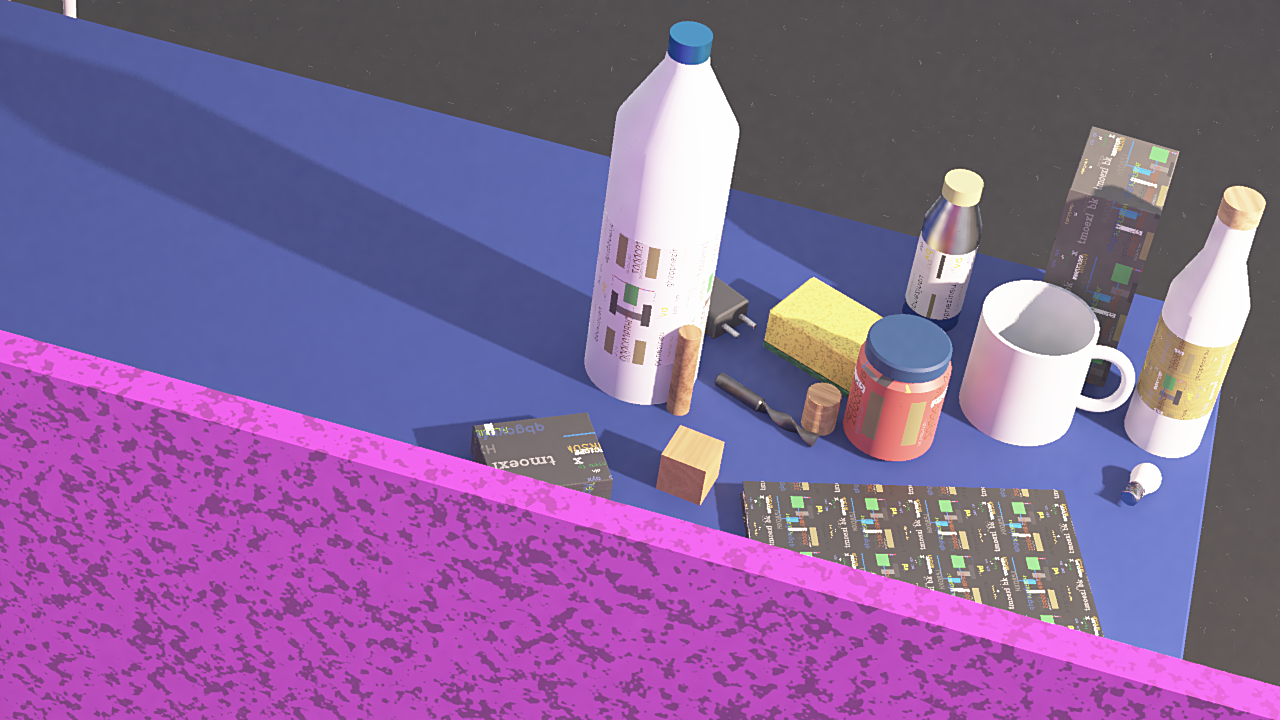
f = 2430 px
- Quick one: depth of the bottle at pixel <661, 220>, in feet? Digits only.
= 5.7
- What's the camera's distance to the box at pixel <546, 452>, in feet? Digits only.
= 5.8
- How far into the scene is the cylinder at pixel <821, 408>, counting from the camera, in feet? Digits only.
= 6.0
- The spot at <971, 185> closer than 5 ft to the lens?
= no
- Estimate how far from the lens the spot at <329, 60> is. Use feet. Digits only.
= 10.8
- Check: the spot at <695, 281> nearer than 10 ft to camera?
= yes
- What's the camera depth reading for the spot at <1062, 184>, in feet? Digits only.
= 10.7
